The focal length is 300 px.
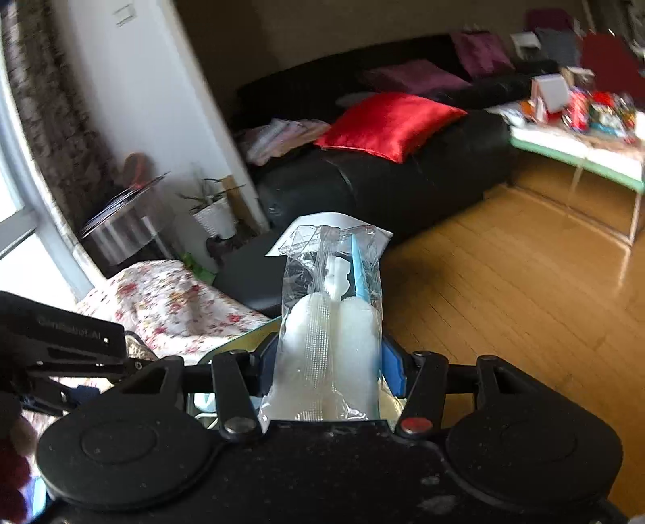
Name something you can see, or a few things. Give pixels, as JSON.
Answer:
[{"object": "crinkly clear packet", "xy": [331, 322]}]

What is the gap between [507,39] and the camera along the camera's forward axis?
2076 millimetres

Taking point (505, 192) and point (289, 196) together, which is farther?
point (505, 192)

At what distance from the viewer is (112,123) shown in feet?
2.71

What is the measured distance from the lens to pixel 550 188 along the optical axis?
0.96 metres

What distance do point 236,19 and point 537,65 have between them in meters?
2.49

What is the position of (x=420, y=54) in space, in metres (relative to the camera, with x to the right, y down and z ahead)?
(0.727, -1.694, 1.886)

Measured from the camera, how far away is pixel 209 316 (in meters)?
0.49

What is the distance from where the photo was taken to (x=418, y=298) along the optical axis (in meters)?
0.81

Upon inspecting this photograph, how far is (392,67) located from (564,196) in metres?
1.51

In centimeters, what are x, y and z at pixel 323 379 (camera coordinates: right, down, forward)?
(-0.2, 4.5, 11.4)

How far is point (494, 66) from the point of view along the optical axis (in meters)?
1.79

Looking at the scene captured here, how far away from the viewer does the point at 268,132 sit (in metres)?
1.13

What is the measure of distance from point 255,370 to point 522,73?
2811mm

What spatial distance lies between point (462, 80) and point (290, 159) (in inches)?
56.18

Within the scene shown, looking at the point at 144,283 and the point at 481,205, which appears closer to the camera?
the point at 144,283

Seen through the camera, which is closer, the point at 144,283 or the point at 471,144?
the point at 144,283

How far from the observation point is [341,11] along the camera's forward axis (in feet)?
5.60
